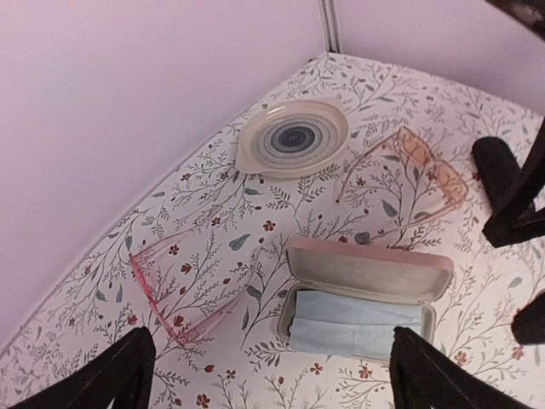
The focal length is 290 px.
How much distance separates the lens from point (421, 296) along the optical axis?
0.257 meters

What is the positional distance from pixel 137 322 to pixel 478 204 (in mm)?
484

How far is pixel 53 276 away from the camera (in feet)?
1.351

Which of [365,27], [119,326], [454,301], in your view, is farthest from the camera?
[365,27]

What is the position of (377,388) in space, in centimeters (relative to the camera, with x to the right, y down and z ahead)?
(10.6, 18.6, 23.2)

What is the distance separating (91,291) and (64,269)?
10.0 centimetres

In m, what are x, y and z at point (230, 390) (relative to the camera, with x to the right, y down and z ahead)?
(-0.042, 0.203, 0.263)

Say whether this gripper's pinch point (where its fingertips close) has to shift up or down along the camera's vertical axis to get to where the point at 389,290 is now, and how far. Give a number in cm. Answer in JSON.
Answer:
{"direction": "down", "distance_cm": 3.9}

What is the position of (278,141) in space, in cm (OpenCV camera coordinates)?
(1.4, -9.9, 47.7)

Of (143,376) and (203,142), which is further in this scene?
(203,142)

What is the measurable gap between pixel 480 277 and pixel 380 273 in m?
0.145

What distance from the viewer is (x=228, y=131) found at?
0.546 metres

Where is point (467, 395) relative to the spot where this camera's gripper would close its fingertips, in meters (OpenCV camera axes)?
(0.047, -0.005, -0.046)

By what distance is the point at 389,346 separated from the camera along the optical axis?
0.254 meters

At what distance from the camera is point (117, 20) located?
1.096ft

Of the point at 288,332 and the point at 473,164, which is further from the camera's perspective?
the point at 473,164

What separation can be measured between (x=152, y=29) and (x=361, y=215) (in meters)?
0.421

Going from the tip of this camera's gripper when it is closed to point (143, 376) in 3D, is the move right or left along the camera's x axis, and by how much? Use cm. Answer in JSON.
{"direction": "left", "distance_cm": 4.5}

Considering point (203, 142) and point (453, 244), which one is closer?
point (453, 244)

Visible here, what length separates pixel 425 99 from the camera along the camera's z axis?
0.481 meters

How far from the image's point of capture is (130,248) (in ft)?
1.379

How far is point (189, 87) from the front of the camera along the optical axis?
1.585 feet

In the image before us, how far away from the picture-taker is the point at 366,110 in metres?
0.496

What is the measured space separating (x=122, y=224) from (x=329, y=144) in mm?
374

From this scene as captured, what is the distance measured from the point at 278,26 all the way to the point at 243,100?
18.9 cm

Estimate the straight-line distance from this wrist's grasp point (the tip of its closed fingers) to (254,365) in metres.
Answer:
0.222

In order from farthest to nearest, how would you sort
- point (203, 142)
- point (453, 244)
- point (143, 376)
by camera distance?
point (203, 142) > point (453, 244) > point (143, 376)
